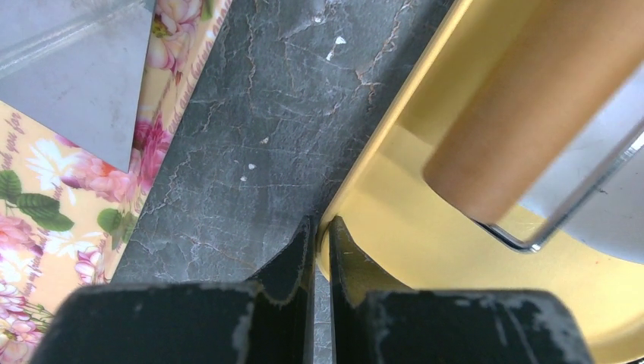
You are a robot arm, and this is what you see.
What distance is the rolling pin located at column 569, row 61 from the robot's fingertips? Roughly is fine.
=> 0.10 m
